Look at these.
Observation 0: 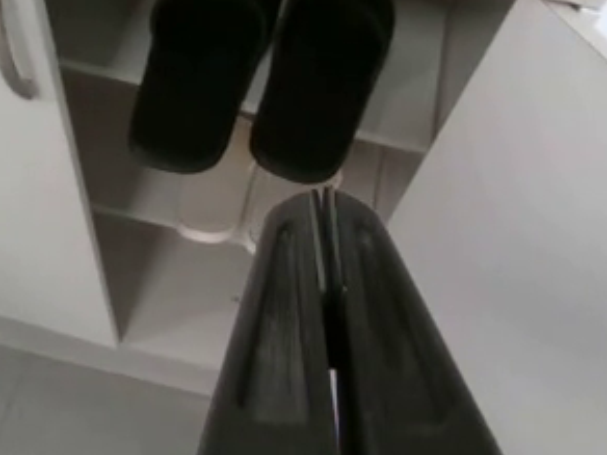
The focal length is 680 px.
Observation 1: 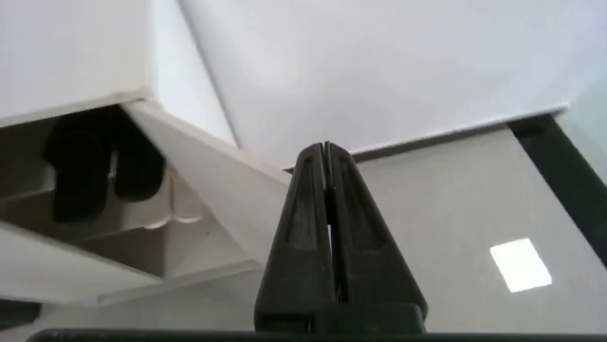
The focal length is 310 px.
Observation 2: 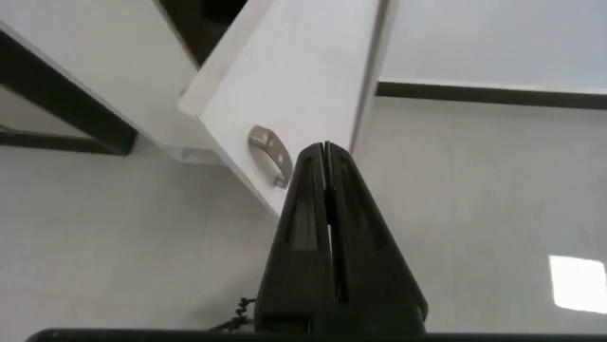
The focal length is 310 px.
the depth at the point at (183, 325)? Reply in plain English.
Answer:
It's 89.7 cm away.
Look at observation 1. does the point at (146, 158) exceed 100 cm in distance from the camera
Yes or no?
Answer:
no
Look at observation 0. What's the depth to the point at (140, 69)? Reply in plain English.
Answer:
It's roughly 55.9 cm from the lens.
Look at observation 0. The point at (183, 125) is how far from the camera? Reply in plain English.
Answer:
54.3 cm from the camera.
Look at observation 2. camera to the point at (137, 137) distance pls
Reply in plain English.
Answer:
Maybe 107.2 cm.
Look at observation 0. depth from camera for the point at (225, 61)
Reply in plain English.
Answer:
Maybe 54.7 cm.
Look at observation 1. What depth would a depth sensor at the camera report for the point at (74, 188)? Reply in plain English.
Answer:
Around 50.5 cm.
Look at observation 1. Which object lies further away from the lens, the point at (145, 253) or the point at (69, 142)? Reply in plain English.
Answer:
The farther one is the point at (145, 253).
